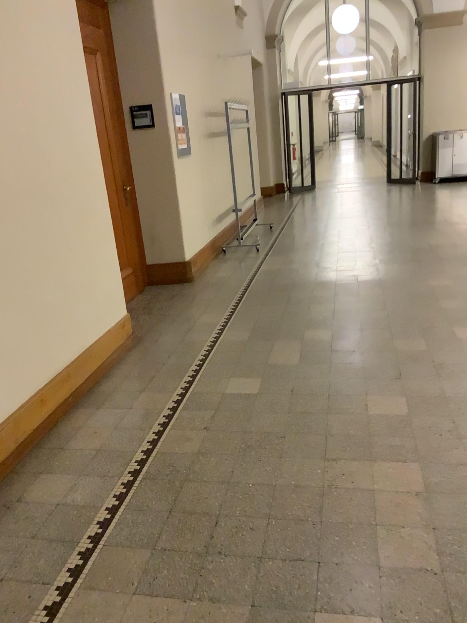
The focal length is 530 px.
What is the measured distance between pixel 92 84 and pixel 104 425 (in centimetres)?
236

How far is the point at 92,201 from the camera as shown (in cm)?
345

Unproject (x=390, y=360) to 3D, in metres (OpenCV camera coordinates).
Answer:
(0.96, 0.30, 3.25)

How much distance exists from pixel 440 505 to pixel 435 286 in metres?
2.82

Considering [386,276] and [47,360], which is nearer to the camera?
[47,360]

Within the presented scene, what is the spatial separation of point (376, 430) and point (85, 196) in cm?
223

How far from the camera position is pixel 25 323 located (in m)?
2.71

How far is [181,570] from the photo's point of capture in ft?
6.06

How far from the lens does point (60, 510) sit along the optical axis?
2.20 meters

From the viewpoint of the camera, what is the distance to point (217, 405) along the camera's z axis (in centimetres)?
294

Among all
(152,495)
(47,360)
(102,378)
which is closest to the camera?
(152,495)

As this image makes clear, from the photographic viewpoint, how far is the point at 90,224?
3.40 m

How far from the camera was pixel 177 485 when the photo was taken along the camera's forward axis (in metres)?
2.30

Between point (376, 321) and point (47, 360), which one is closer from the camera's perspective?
point (47, 360)

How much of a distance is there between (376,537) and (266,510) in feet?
1.40

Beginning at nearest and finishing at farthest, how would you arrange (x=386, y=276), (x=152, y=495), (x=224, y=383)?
1. (x=152, y=495)
2. (x=224, y=383)
3. (x=386, y=276)

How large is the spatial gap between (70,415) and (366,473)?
1638mm

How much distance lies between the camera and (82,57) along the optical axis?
3.35 metres

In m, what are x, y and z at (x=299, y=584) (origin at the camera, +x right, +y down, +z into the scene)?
(0.21, 0.89, 1.74)

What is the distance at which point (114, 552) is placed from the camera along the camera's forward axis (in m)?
1.95

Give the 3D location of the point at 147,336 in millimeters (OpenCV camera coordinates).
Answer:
(-657, 187, 4042)

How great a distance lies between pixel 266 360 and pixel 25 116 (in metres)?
1.98

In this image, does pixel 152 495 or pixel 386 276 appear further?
pixel 386 276
